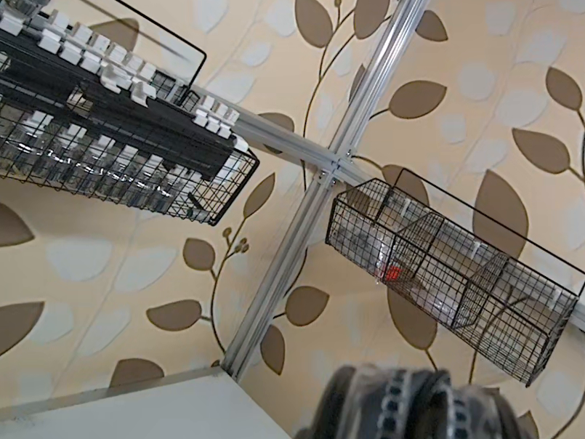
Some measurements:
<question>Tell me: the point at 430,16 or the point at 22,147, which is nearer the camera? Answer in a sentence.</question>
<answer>The closer one is the point at 22,147.</answer>
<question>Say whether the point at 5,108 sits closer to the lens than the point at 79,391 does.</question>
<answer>yes</answer>
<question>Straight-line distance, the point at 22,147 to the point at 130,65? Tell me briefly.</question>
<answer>Close to 9.4 cm.</answer>
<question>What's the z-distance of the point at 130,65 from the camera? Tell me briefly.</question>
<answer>Looks like 42.8 cm.</answer>
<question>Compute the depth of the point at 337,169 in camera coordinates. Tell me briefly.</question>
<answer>Maybe 91.1 cm.</answer>
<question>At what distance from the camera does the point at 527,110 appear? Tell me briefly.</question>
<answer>Maybe 73.3 cm.</answer>
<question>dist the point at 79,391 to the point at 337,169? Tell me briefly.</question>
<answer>About 49.3 cm, straight-line.</answer>
